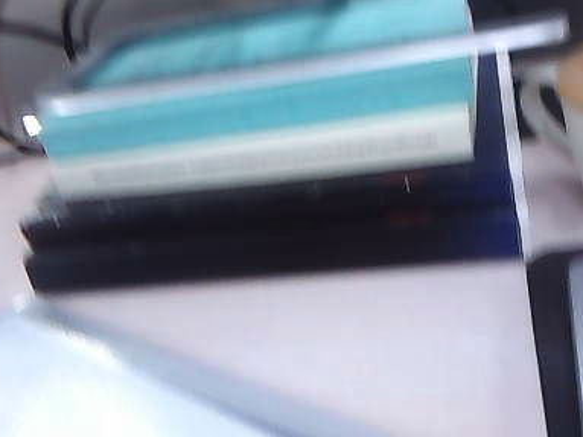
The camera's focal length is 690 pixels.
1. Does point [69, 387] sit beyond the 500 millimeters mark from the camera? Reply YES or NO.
NO
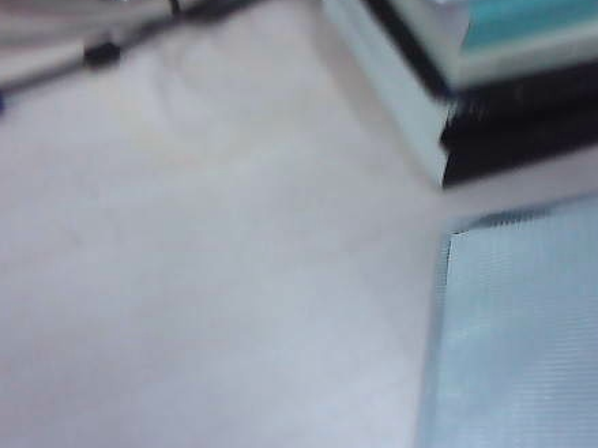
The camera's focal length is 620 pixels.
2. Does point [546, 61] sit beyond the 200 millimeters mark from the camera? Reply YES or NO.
YES
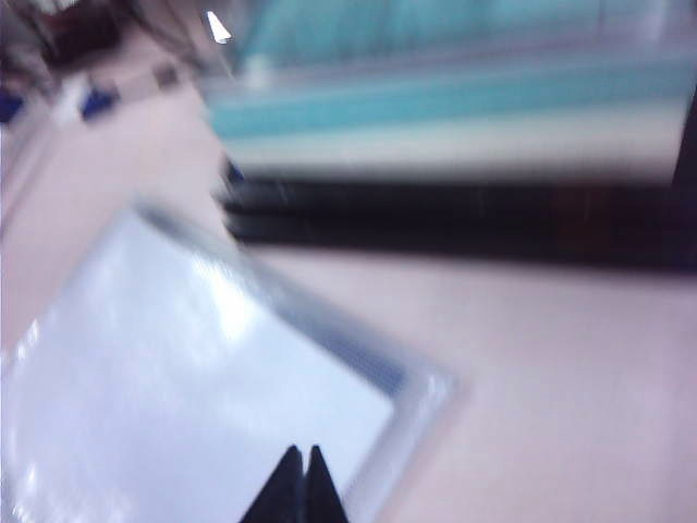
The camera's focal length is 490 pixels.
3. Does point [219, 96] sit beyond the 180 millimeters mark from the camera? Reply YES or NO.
YES
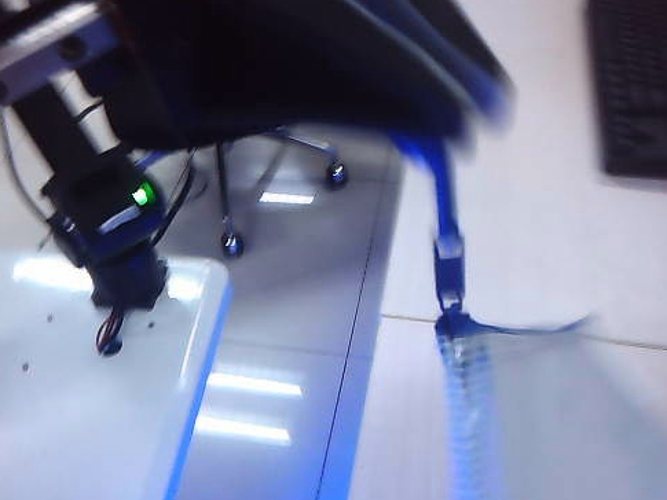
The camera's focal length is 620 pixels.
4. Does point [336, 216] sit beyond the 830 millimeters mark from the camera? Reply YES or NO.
YES
